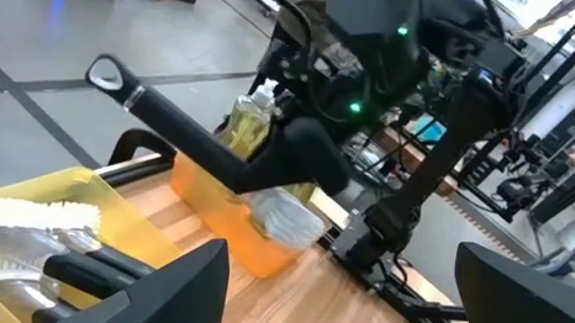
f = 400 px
(1) 55 cm forward along the gripper axis — would that still leave it short of the black brush handle at [82, 271]?
Solution: No
(2) Up or down, going by the wrist camera, to point the end effector at the black brush handle at [82, 271]?
Solution: down
(3) How far is the black brush handle at [82, 271] laterally from where the fingertips are in cm? Just the number. Positive means right.
Solution: -23.5
